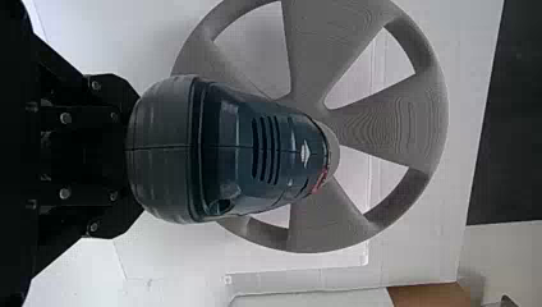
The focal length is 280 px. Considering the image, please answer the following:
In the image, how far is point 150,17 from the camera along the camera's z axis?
0.327m

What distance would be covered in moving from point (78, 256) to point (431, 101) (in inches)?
17.50

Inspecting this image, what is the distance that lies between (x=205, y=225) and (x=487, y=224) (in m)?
1.260

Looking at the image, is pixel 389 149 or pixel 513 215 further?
pixel 513 215

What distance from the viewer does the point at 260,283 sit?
1138 millimetres

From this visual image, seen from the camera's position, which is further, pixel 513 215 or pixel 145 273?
pixel 513 215

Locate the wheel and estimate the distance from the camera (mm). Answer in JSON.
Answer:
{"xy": [396, 125], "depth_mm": 261}

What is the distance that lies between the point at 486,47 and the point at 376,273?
0.902 meters

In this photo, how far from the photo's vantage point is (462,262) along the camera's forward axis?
1.219 meters

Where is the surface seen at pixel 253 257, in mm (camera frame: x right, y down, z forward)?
(-26, 160, 431)

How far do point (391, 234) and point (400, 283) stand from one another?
9.81 inches

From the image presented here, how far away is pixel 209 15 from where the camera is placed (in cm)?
27.2

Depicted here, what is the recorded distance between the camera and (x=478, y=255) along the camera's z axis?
3.953 feet

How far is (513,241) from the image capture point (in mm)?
1179

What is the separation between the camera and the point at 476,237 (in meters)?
1.169

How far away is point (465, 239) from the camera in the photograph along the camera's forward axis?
3.853 feet

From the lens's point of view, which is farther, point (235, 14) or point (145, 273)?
point (145, 273)

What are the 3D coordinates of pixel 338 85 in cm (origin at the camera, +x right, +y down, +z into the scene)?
(8.3, -8.6, 33.8)

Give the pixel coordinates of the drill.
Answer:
(249, 150)
